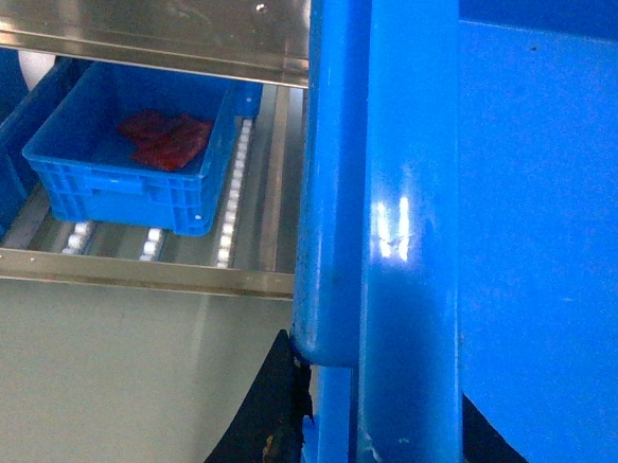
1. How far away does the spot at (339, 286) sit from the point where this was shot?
roughly 7.3 centimeters
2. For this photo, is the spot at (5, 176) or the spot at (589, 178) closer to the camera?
the spot at (589, 178)
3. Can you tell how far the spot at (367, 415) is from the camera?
roughly 6.2 centimeters
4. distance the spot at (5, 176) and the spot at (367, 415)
roughly 99.9 centimeters
